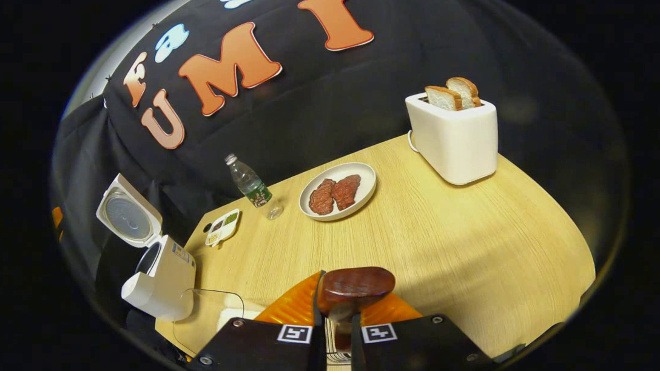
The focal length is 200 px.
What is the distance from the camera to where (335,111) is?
594 mm

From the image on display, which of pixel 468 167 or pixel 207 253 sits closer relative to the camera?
pixel 468 167

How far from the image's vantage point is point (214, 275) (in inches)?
16.41

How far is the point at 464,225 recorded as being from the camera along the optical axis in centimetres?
24.4

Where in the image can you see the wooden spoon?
(355, 285)

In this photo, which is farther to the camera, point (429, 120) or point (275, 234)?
point (275, 234)

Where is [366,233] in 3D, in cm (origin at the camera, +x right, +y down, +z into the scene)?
(6.6, 9.7, 33.7)

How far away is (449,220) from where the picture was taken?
0.875ft

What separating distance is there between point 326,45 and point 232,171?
0.50m

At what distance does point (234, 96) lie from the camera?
1.837 ft

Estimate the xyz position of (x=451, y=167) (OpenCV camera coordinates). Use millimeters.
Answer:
(206, -36, 284)

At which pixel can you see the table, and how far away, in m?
(460, 238), 0.231 m

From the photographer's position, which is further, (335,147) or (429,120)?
(335,147)

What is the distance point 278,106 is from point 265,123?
86 millimetres

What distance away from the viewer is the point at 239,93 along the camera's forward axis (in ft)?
1.81

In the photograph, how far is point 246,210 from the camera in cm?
65.9

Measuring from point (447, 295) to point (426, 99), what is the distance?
395 millimetres

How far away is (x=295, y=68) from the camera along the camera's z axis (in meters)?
0.50
